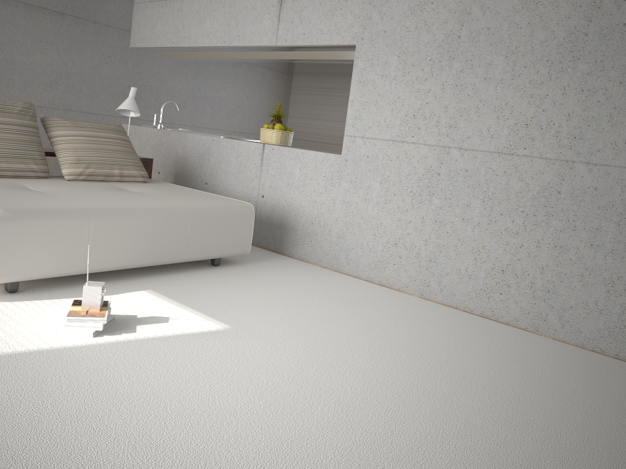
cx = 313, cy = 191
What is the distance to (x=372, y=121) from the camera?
451 centimetres

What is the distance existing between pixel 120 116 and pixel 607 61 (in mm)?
6364

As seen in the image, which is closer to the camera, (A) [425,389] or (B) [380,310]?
(A) [425,389]

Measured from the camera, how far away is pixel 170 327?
9.62 feet

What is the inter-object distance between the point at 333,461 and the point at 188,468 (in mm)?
498

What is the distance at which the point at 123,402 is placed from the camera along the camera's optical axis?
211 cm

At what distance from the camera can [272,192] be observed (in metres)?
5.21

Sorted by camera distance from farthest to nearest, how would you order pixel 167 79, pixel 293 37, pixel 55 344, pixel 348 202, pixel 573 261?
pixel 167 79, pixel 293 37, pixel 348 202, pixel 573 261, pixel 55 344

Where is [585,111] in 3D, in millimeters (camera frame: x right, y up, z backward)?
(1769, 518, -3502)

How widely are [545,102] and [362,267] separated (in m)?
1.93

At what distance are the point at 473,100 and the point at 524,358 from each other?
1.84 meters

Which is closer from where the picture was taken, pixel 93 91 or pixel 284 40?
pixel 284 40

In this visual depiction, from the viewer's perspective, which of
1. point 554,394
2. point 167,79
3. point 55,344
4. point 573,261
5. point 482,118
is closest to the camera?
point 55,344

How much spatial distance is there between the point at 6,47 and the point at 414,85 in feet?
16.6

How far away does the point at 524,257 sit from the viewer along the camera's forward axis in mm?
3738

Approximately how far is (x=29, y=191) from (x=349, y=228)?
8.11 feet

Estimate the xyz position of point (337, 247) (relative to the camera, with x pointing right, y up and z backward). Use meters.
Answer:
(0.21, -0.49, -4.73)

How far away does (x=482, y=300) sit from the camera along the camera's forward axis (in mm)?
3920

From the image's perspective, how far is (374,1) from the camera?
14.8 ft

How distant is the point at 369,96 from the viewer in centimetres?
454

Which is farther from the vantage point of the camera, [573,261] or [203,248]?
[203,248]

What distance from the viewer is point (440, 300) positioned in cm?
412

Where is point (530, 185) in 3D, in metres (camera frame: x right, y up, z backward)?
(1.50, 0.04, -3.71)
